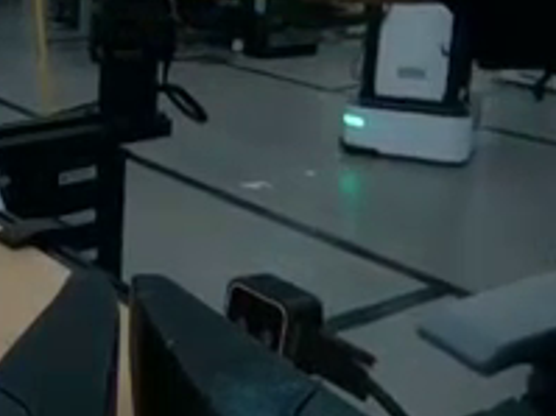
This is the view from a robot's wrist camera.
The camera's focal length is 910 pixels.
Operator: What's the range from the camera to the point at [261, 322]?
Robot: Roughly 0.49 metres
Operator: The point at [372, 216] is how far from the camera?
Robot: Roughly 3.20 metres
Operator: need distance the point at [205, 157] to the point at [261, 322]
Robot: Roughly 3.21 metres
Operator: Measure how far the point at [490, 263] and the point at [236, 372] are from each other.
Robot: Roughly 2.89 metres
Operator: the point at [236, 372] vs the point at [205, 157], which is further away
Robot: The point at [205, 157]
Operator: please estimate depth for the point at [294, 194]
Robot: Roughly 3.32 metres
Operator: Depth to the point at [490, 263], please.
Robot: Roughly 2.90 metres
